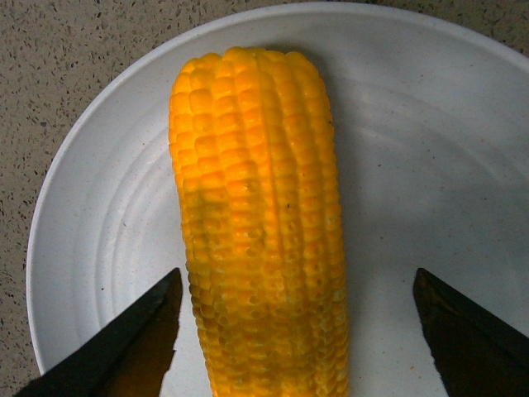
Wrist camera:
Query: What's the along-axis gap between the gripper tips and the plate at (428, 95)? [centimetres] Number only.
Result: 2.9
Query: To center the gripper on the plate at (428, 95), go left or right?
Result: right
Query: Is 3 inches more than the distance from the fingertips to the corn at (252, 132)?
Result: yes
